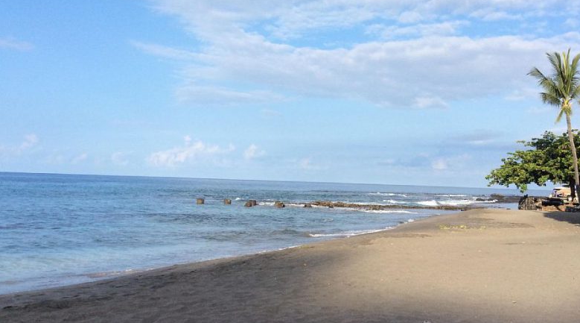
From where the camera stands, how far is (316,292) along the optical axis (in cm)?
828

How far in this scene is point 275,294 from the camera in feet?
27.2

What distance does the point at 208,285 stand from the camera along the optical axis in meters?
9.39

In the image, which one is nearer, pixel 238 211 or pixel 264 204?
pixel 238 211

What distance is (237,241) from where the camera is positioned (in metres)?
20.4

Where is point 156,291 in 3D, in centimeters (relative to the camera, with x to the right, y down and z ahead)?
(-271, 264, 904)

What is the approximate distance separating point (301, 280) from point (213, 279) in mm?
2095

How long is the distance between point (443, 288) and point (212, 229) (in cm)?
1930

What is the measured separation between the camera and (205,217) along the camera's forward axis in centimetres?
3474

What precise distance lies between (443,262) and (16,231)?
2147 centimetres

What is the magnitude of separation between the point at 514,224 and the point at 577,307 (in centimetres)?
1695

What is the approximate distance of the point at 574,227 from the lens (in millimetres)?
19897

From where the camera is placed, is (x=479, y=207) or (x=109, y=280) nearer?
(x=109, y=280)

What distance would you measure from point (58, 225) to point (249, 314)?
23.1 m

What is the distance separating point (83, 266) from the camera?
44.7ft

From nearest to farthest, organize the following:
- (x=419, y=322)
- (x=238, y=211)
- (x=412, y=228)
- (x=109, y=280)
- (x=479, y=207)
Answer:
(x=419, y=322)
(x=109, y=280)
(x=412, y=228)
(x=238, y=211)
(x=479, y=207)

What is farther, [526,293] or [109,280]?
[109,280]

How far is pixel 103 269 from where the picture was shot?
13.1 meters

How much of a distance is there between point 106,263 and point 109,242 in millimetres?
5393

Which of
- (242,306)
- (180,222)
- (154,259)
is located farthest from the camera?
(180,222)

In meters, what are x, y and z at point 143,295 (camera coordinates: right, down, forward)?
(-2.88, 2.62, 8.74)

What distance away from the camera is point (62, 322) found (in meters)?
6.92

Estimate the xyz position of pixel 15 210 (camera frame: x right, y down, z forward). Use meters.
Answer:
(-21.99, 3.95, 35.95)
